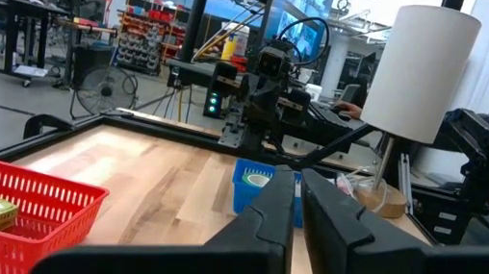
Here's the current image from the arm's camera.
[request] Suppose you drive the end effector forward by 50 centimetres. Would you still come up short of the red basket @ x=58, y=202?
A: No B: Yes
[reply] A: No
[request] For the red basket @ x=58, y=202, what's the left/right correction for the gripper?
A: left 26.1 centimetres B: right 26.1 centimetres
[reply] A: left 26.1 centimetres
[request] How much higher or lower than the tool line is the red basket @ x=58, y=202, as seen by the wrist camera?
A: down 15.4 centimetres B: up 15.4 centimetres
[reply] A: down 15.4 centimetres
